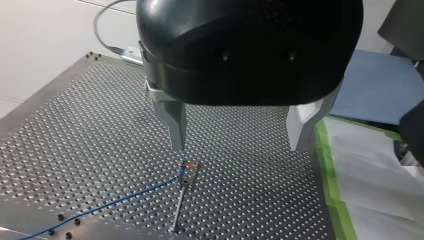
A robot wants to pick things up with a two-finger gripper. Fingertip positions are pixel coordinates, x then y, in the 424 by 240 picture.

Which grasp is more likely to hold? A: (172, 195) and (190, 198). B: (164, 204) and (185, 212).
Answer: A

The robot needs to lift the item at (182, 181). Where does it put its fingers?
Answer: [[171, 192], [191, 194]]

